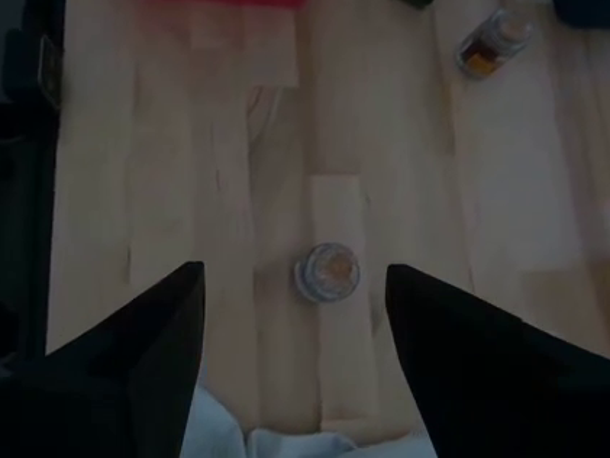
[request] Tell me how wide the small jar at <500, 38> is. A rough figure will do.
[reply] 4 cm
